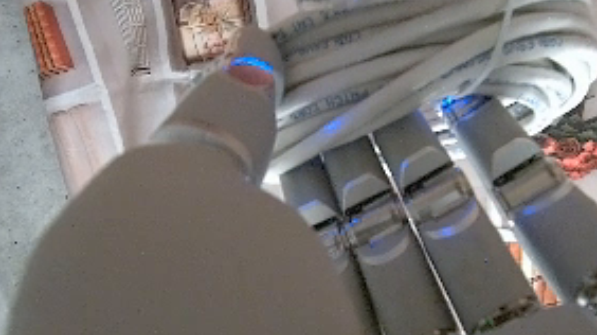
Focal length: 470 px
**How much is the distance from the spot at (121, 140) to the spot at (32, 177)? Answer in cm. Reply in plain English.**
Between the spot at (121, 140) and the spot at (32, 177), the distance is 27.4 cm.

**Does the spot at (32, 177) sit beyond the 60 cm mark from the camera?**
Yes

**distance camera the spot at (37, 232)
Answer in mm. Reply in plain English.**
The camera is separated from the spot at (37, 232) by 1038 mm.

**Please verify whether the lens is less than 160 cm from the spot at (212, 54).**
Yes

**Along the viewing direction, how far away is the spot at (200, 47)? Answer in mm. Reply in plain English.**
The spot at (200, 47) is at a depth of 742 mm.

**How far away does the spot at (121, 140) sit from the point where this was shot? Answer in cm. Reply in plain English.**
From the lens, the spot at (121, 140) is about 91.0 cm away.

